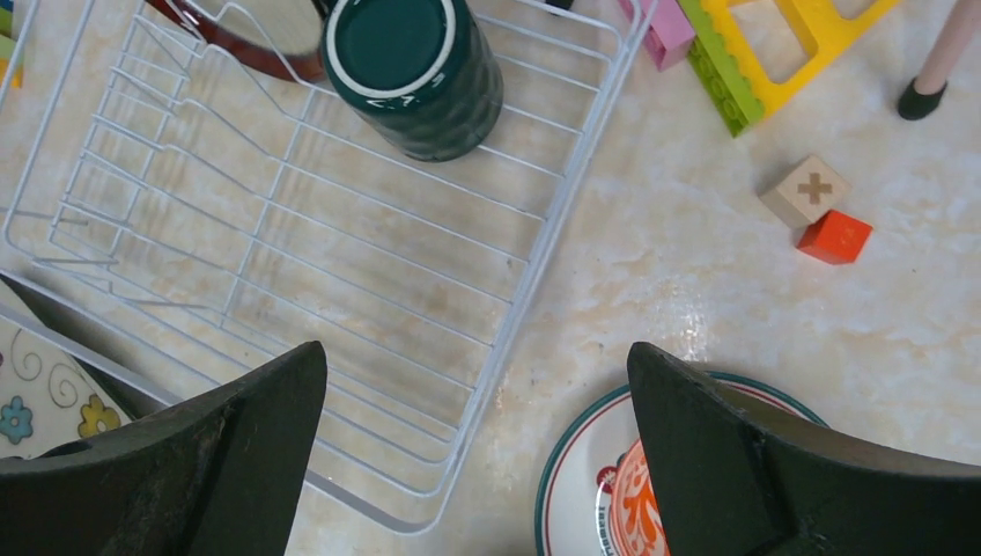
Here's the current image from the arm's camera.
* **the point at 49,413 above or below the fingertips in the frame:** Below.
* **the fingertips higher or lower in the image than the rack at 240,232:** Lower.
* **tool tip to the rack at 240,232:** 314 millimetres.
